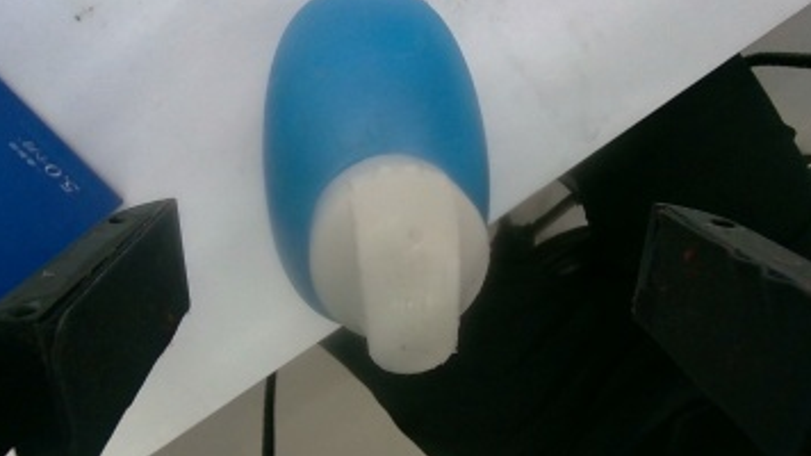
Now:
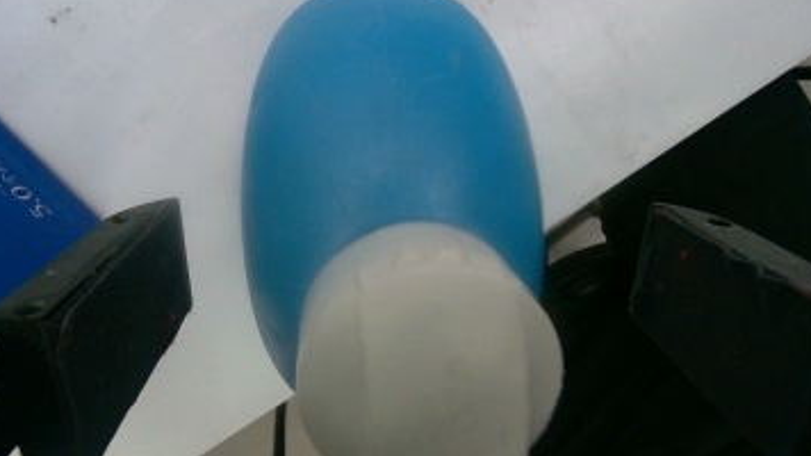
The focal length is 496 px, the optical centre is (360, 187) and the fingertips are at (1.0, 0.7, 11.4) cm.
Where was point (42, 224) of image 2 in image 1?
[71, 198]
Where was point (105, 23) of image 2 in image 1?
[124, 20]
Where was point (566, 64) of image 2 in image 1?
[533, 54]
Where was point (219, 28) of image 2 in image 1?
[226, 24]
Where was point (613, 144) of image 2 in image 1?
[578, 125]
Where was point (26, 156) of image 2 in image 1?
[54, 139]
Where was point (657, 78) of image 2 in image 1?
[615, 65]
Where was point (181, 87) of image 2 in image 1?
[192, 77]
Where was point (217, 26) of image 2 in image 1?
[223, 22]
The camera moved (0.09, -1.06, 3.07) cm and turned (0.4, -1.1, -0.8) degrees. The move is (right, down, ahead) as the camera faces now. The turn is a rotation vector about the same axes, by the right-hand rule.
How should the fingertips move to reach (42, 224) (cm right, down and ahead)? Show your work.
In image 1: (71, 198)
Lens distortion: small
Without the rotation = (71, 198) rotated by (-0.4, 1.1, 0.8) degrees = (83, 197)
Disparity in x = 83 − 42 = 41 px
Pixels from centre = 83 − 360 = -277 px
Depth = (focal length × move right − pixels from centre × move ahead) / disparity = (496 × 0.09 − (-277) × 3.07) / 41 = (44.64 − (-850.39)) / 41 = 895.03 / 41 = 21.8 cm
Right of the camera = (x − centre x) × depth / focal length = (42 − 360) × 21.8 / 496 = -14.0 cm
Down from the camera = (y − centre y) × depth / focal length = (224 − 187) × 21.8 / 496 = 1.6 cm
Offset = (right, down, depth) − fingertips = (-14.0, 1.6, 21.8) − (1.0, 0.7, 11.4) = (-15.0, 0.9, 10.4) cm
Between the fingers? no
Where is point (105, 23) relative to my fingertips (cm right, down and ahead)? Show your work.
In image 1: (124, 20)
Lens distortion: small
Without the rotation = (124, 20) rotated by (-0.4, 1.1, 0.8) degrees = (138, 22)
Disparity in x = 138 − 105 = 33 px
Pixels from centre = 138 − 360 = -222 px
Depth = (focal length × move right − pixels from centre × move ahead) / disparity = (496 × 0.09 − (-222) × 3.07) / 33 = (44.64 − (-681.54)) / 33 = 726.18 / 33 = 22.0 cm
Right of the camera = (x − centre x) × depth / focal length = (105 − 360) × 22.0 / 496 = -11.3 cm
Down from the camera = (y − centre y) × depth / focal length = (23 − 187) × 22.0 / 496 = -7.3 cm
Offset = (right, down, depth) − fingertips = (-11.3, -7.3, 22.0) − (1.0, 0.7, 11.4) = (-12.3, -8.0, 10.6) cm
Between the fingers? no
